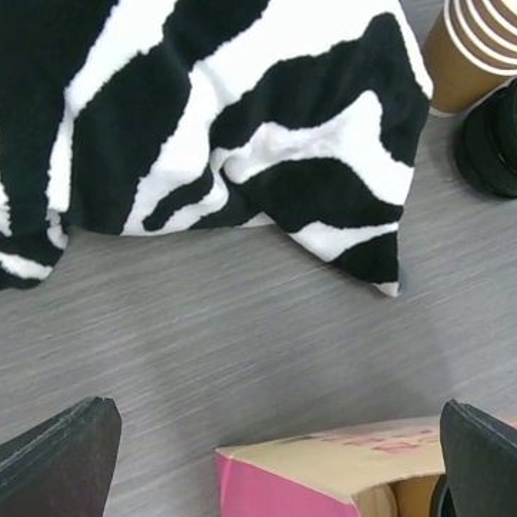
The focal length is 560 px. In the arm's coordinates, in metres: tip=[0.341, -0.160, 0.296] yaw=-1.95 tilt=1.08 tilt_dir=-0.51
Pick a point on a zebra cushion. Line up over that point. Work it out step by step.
Zebra cushion: at (2, 123)
Going straight down, the gripper lands at: (193, 434)
Error right in the picture ≈ -0.113 m
Error up in the picture ≈ 0.153 m
Picture right, in the arm's axes = (cos(yaw), sin(yaw)) = (cos(-1.95), sin(-1.95)) = (-0.370, -0.929)
Picture up, in the arm's axes = (-sin(yaw), cos(yaw)) = (0.929, -0.370)
Move = error right * picture right + error up * picture up = -0.113 * (-0.370, -0.929) + 0.153 * (0.929, -0.370) = (0.184, 0.048) m
Goal = tip + move = (0.341, -0.160) + (0.184, 0.048) = (0.525, -0.112) m
Distance to move = sqrt(0.184^2 + 0.048^2) = 0.190 m
Lined up before the move (within 0.02 m)? 0.190 >= 0.02, so no
